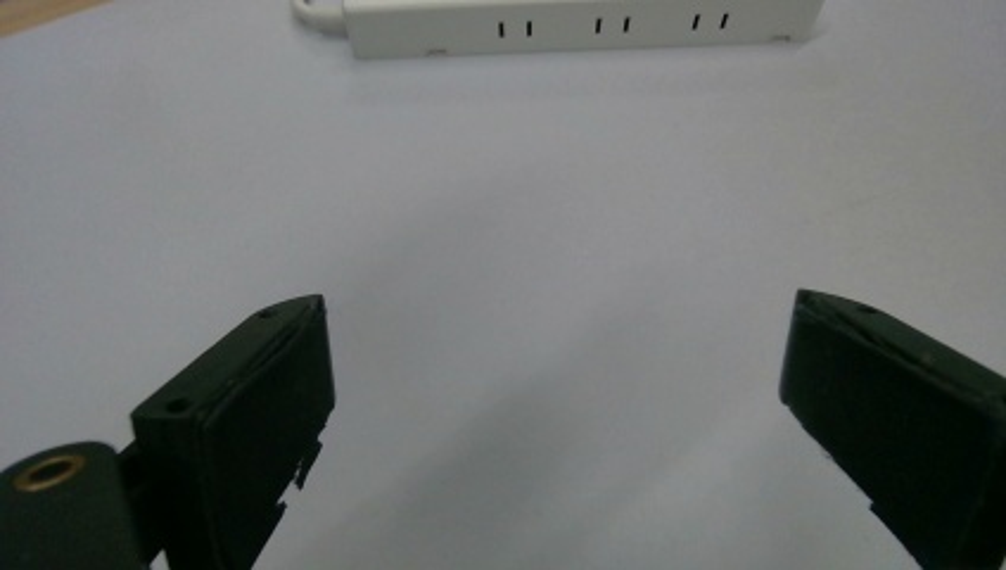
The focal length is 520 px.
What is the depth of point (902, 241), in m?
0.180
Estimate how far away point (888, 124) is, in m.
0.209
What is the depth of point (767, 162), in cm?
20.1
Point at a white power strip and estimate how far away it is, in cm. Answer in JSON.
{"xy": [397, 29], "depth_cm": 23.2}
